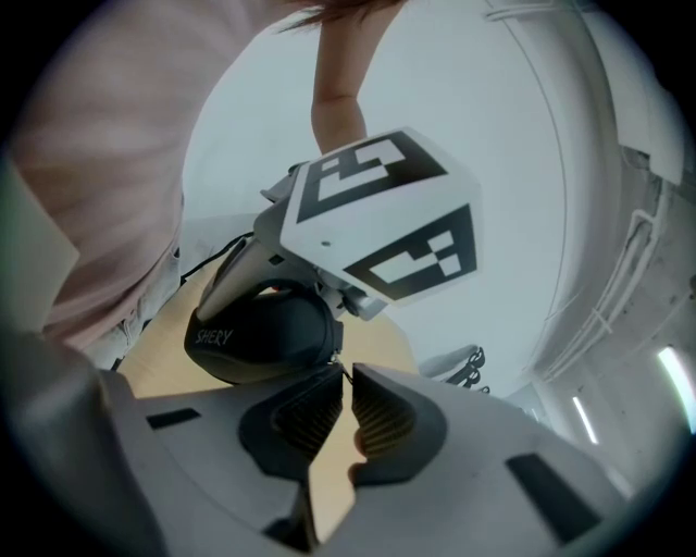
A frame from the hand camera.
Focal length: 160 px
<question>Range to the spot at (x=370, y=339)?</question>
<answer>Around 58.1 centimeters.</answer>
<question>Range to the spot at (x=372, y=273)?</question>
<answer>Around 9.1 centimeters.</answer>
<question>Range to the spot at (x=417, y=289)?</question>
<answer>Around 10.5 centimeters.</answer>
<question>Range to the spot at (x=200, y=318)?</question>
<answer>Around 11.5 centimeters.</answer>
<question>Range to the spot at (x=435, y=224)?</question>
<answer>Around 6.5 centimeters.</answer>
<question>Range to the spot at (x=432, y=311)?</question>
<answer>Around 92.3 centimeters.</answer>
